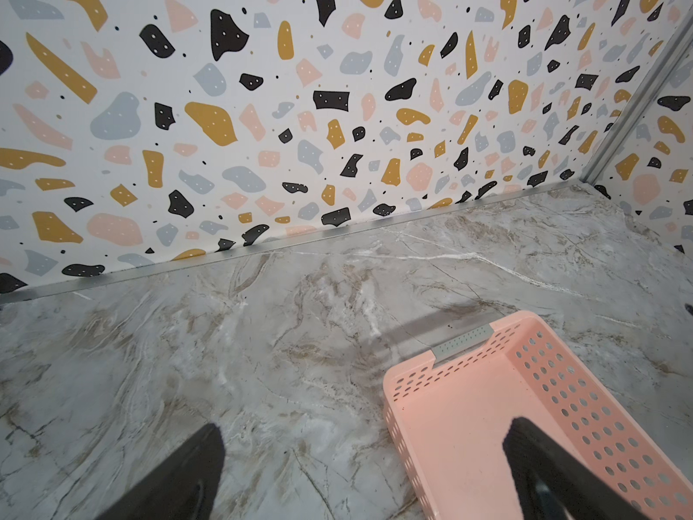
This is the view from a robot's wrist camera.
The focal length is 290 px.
### Tell me the distance from the camera to the spot at (444,165). [cm]
56.0 cm.

### At what distance from the camera does the spot at (377,415) appear in cm?
33.2 cm.

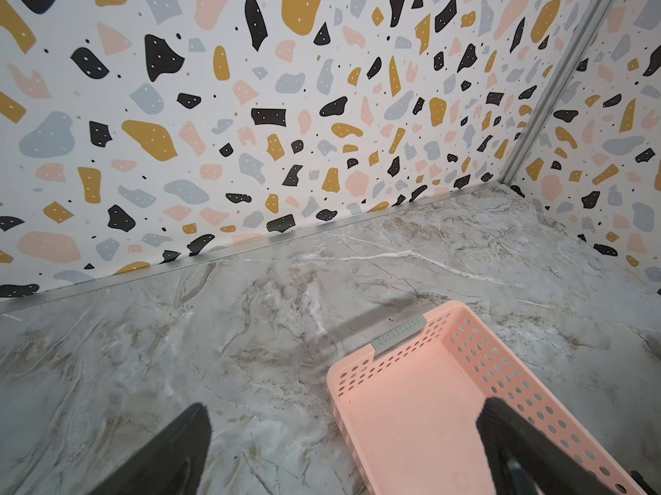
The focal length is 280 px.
### Tell me the distance from the camera to the spot at (367,134). [cm]
52.2 cm.

### At what distance from the camera does the spot at (498,301) appear in cm?
46.8 cm.

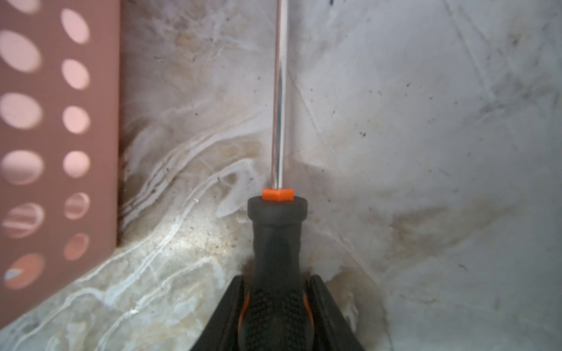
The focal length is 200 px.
### Tell me the distance from the camera to the spot at (276,155). [cm]
8.7 cm.

### At what distance from the camera does the spot at (349,177) appear in cm?
9.1 cm.

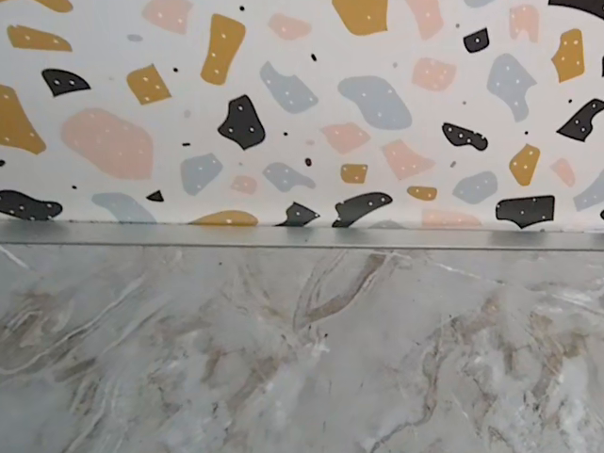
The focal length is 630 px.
### Tell me the distance from the camera to the spot at (293,40). [cm]
45.3 cm.

### At what distance from the camera does the spot at (271,177) appear in cm?
53.4 cm.

